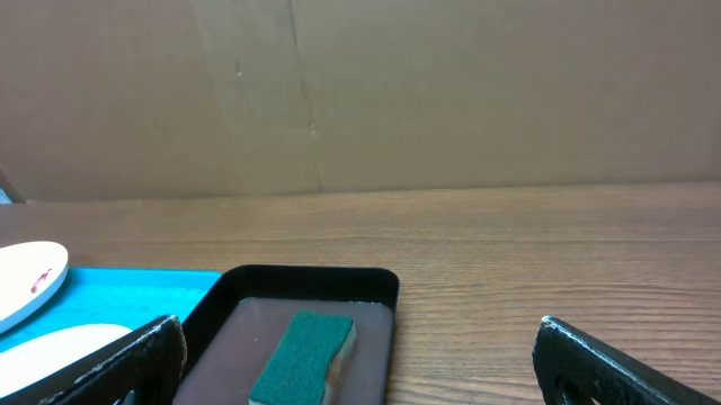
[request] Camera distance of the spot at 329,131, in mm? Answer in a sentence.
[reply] From the viewpoint of this photo, the spot at 329,131 is 601 mm away.
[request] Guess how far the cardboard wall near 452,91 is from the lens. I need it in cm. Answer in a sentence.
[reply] From the lens, the cardboard wall near 452,91 is about 54.2 cm away.
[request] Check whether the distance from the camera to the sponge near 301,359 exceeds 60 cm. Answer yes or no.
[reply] no
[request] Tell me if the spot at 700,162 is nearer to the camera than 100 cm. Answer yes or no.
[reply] yes
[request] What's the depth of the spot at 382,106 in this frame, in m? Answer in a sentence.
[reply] The spot at 382,106 is at a depth of 0.568 m.
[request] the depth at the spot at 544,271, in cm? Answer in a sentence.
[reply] The estimated depth of the spot at 544,271 from the camera is 39.5 cm.
